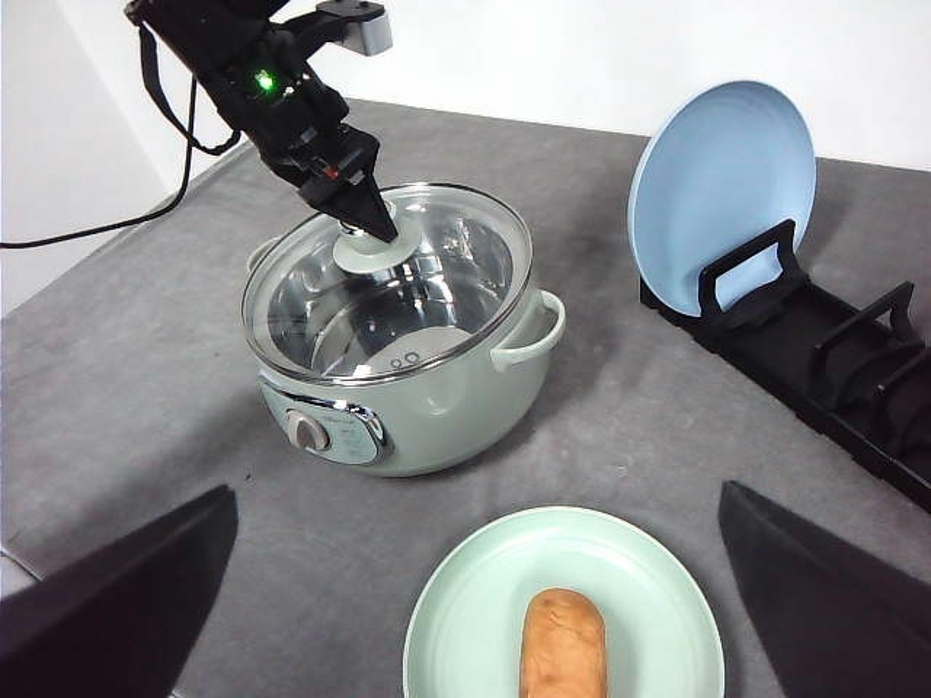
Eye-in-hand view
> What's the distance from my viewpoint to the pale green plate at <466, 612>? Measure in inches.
18.1
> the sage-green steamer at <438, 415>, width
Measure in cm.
22.2
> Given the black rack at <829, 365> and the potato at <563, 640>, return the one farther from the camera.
black rack
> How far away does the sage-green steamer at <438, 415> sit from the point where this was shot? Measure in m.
0.481
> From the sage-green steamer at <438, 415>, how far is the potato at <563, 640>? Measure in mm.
172
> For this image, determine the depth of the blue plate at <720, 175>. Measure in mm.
582
